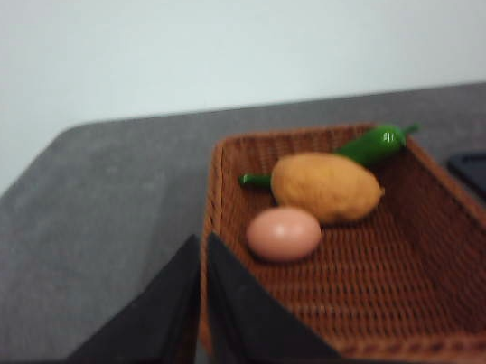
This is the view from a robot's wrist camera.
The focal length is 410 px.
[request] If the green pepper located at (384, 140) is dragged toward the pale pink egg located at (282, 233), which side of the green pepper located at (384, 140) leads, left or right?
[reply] left
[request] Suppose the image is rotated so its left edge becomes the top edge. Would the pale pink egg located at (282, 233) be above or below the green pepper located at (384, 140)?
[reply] above
